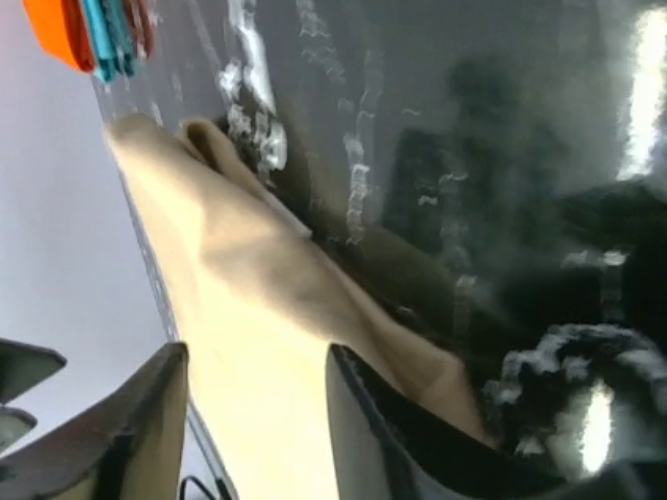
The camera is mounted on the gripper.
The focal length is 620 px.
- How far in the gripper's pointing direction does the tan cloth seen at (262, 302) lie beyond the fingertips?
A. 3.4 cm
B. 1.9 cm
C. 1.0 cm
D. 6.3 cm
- A
